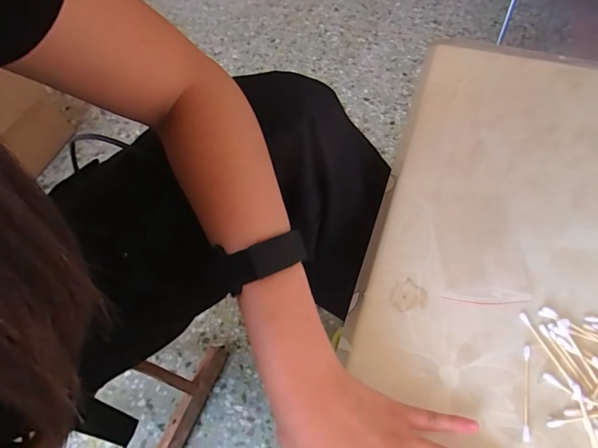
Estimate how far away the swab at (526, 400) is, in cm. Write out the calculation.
Edges: (526, 344), (526, 444)
True size ≈ 7.6 cm
Size in pixels = 444 − 344 = 100 px
Focal length ≈ 390 px
Depth = focal length × true size / size in pixels = 390 × 7.6 / 100 = 29.6 cm
